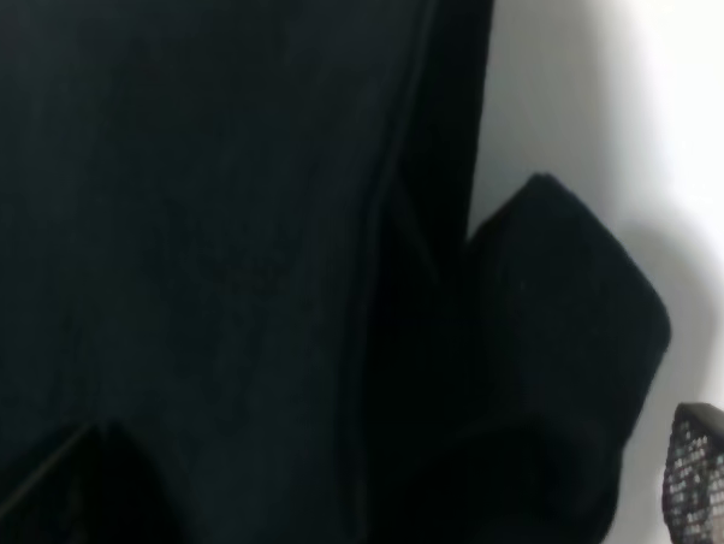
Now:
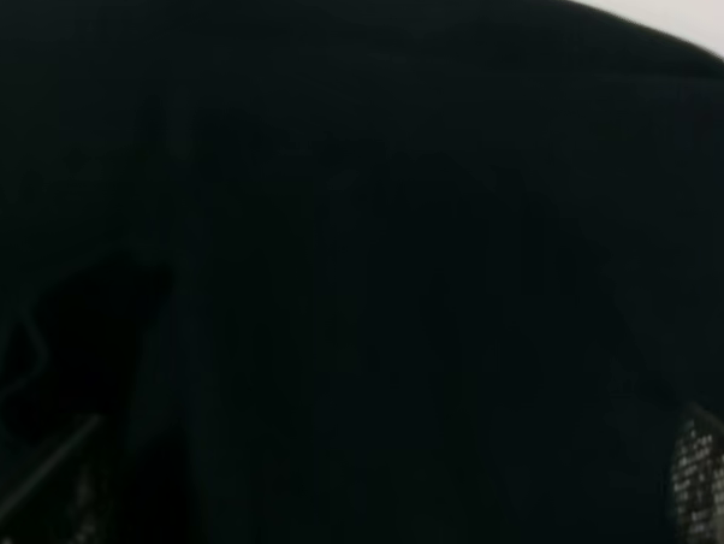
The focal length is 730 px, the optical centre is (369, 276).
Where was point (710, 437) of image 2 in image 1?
on the gripper
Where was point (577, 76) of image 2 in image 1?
out of view
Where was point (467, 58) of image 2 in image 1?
out of view
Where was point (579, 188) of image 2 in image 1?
out of view
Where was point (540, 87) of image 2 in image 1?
out of view
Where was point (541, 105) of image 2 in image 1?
out of view
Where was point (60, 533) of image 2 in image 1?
on the gripper
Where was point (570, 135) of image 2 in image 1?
out of view
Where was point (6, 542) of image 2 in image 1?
on the gripper
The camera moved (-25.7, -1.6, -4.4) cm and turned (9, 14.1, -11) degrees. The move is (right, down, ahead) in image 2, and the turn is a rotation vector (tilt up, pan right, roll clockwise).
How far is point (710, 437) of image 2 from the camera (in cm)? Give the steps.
Same point in image 1: it moves with the camera, so can't triangulate
Depth by eye: about 11.4 cm
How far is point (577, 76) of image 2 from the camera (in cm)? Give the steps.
Same point in image 1: out of view, so can't triangulate
Depth by eye: about 20.5 cm
